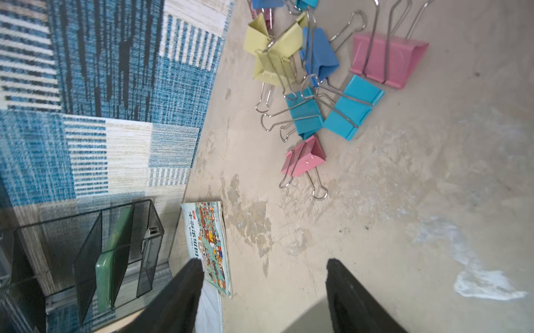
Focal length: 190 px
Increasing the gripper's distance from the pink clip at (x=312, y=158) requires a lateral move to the left.
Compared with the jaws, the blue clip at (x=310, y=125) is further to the right in the image.
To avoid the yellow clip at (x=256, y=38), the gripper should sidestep right.
